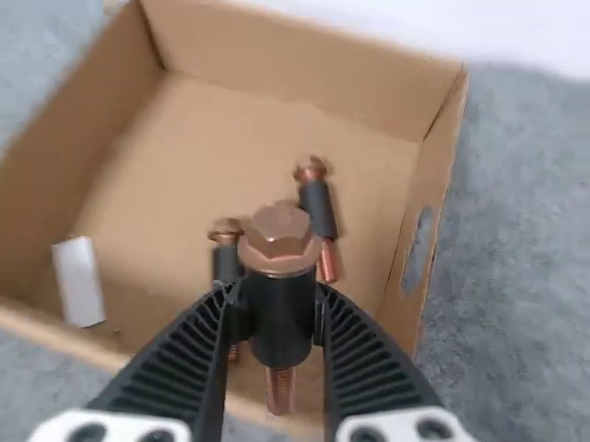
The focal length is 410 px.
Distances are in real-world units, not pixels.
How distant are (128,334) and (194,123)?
0.134 metres

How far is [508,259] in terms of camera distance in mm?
244

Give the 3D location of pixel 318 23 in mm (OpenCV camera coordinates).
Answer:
(8, -105, 222)

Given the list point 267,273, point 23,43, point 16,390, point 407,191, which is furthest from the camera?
point 23,43

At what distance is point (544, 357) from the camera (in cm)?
22.2

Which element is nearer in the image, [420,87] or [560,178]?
[420,87]

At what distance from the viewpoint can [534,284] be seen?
0.782ft

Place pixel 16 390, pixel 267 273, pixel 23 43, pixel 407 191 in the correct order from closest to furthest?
1. pixel 267 273
2. pixel 16 390
3. pixel 407 191
4. pixel 23 43

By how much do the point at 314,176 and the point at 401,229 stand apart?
0.060 meters

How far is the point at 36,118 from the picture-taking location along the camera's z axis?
7.72 inches

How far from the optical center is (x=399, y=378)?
0.287 feet

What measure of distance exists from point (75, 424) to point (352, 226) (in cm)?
19.1

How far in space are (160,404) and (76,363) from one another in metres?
0.162

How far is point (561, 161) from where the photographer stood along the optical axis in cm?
27.4

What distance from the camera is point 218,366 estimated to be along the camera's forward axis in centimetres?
9.4

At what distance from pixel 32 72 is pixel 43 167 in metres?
0.118

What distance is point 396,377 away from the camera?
88mm

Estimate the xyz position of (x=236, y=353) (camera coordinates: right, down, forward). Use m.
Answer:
(-0.034, 0.067, 0.211)

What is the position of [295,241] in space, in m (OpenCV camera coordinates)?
(-0.002, 0.005, 0.095)

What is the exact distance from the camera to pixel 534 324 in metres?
0.229

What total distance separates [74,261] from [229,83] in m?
0.146

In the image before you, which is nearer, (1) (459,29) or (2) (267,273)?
(2) (267,273)

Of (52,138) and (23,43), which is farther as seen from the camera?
(23,43)
